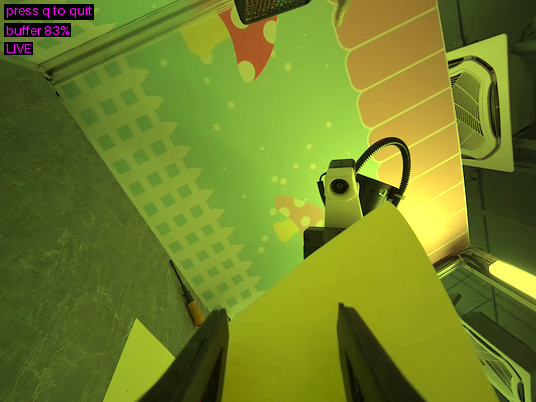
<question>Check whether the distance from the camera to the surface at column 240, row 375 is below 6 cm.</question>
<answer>No</answer>
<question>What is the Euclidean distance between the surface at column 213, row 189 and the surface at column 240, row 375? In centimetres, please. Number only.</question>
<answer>56.0</answer>
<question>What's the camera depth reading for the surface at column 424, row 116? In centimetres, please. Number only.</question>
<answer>66.4</answer>
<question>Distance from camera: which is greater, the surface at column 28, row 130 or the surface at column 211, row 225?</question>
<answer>surface at column 211, row 225</answer>
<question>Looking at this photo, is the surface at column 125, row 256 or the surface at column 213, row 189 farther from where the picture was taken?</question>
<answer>surface at column 213, row 189</answer>
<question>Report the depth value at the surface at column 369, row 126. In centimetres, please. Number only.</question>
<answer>64.5</answer>
